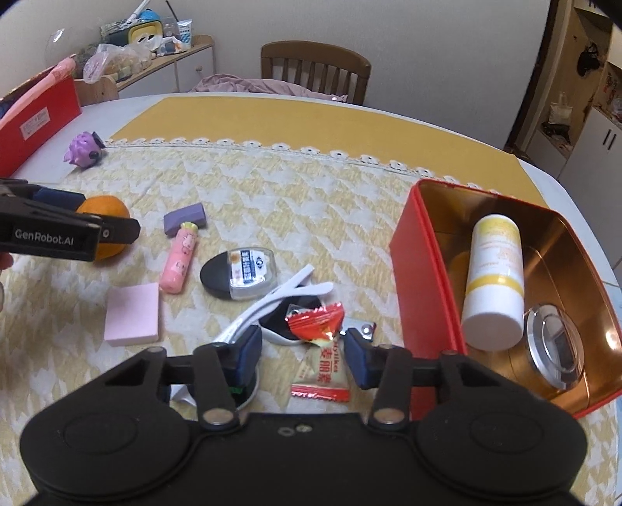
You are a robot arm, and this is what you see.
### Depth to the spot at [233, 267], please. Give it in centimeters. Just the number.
19.2

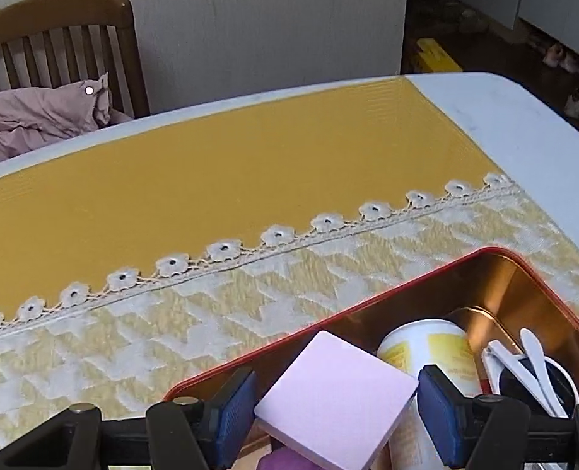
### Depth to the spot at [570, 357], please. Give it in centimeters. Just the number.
19.2

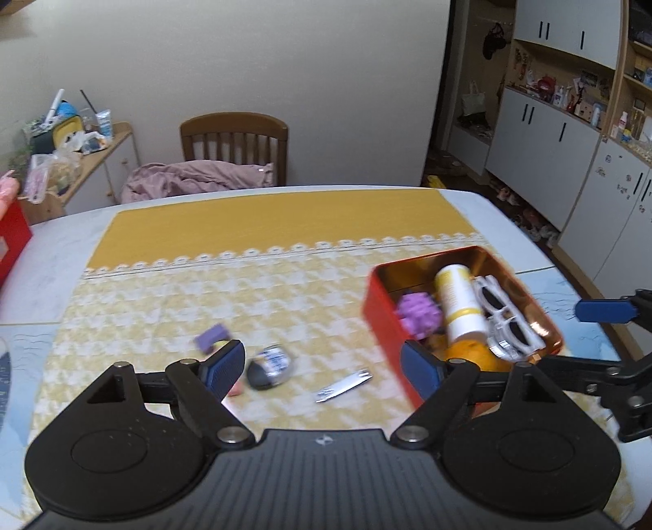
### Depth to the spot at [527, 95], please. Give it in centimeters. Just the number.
164.3

